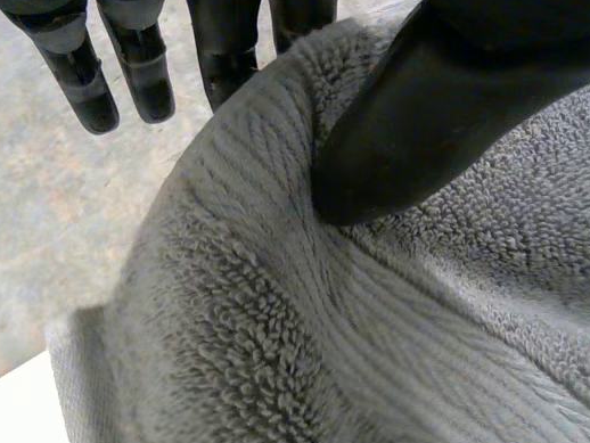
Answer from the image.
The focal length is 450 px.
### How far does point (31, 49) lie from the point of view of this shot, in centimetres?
It's about 52.3 centimeters away.

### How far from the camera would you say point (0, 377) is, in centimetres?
Estimated at 54.4 centimeters.

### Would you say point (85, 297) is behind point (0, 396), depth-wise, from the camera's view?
Yes

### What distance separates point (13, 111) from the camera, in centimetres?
52.3 centimeters, roughly.

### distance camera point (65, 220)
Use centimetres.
The depth is 56.1 centimeters.

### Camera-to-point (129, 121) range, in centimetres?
Depth: 58.0 centimeters.

